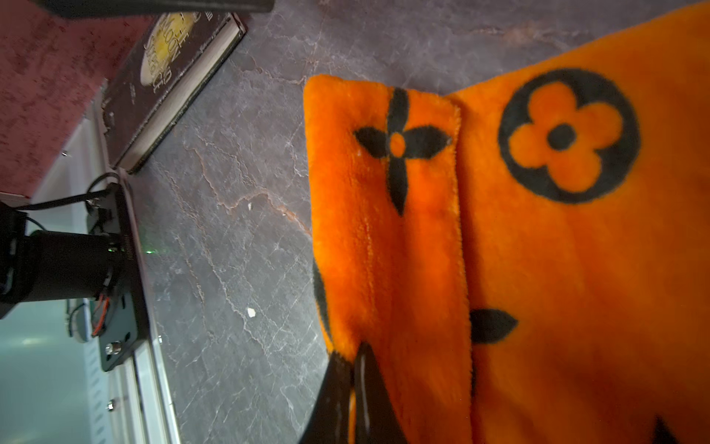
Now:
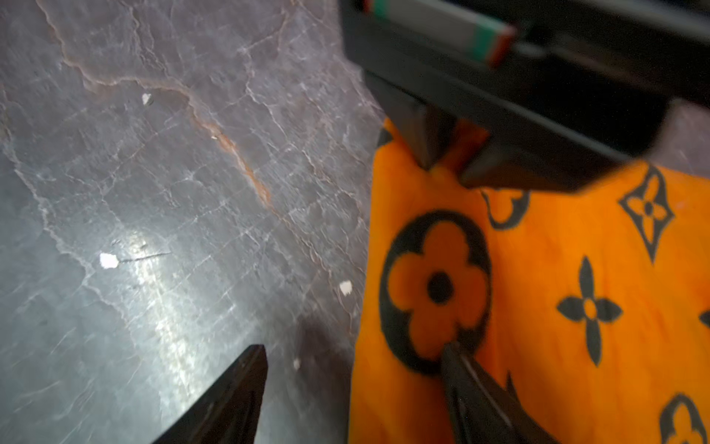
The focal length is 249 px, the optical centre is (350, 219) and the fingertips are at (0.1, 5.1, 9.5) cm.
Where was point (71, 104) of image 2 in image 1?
[224, 226]
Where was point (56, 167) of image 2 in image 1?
[224, 263]
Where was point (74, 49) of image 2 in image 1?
[220, 195]
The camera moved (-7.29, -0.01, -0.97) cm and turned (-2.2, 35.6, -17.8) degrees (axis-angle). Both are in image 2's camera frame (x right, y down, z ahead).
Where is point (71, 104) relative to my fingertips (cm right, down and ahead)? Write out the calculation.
Match in image 1: (224, 226)
Lens distortion: small
With the camera's turn undone = (224, 226) rotated by (2.2, -35.6, 17.8) degrees = (-112, 104)
Parallax in x = -112 − 71 = -183 px
Pixels from centre = -112 − 350 = -462 px
Depth = (focal length × move right − pixels from centre × move ahead) ÷ parallax = (249 × (-7.29) − (-462) × (-0.97)) ÷ (-183) = (-1815.21 − 448.14) ÷ (-183) = -2263.35 ÷ (-183) = 12.4 cm
Right of the camera ≈ -14.0 cm
Down from the camera ≈ -5.3 cm
Offset = (right, down, depth) − fingertips = (-14.0, -5.3, 12.4) − (0.1, 5.1, 9.5) = (-14.1, -10.4, 2.9) cm
Is that point where the fingertips would close? no
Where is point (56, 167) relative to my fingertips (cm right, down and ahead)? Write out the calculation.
Match in image 1: (224, 263)
Lens distortion: small
With the camera's turn undone = (224, 263) rotated by (2.2, -35.6, 17.8) degrees = (-141, 171)
Parallax in x = -141 − 56 = -197 px
Pixels from centre = -141 − 350 = -491 px
Depth = (focal length × move right − pixels from centre × move ahead) ÷ parallax = (249 × (-7.29) − (-491) × (-0.97)) ÷ (-197) = (-1815.21 − 476.27) ÷ (-197) = -2291.48 ÷ (-197) = 11.6 cm
Right of the camera ≈ -13.8 cm
Down from the camera ≈ -2.3 cm
Offset = (right, down, depth) − fingertips = (-13.8, -2.3, 11.6) − (0.1, 5.1, 9.5) = (-13.9, -7.4, 2.1) cm
Is that point where the fingertips would close? no
